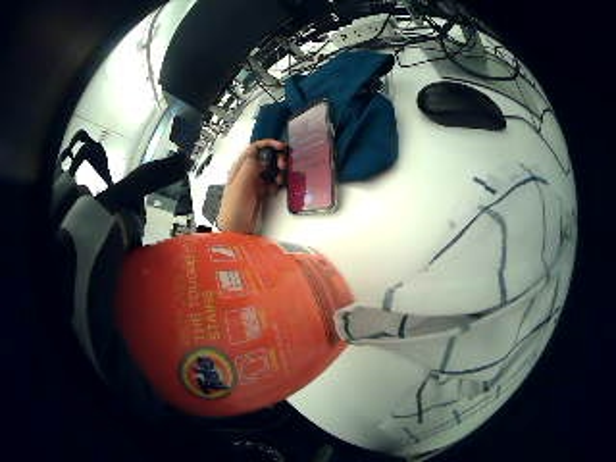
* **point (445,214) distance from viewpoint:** 11 cm
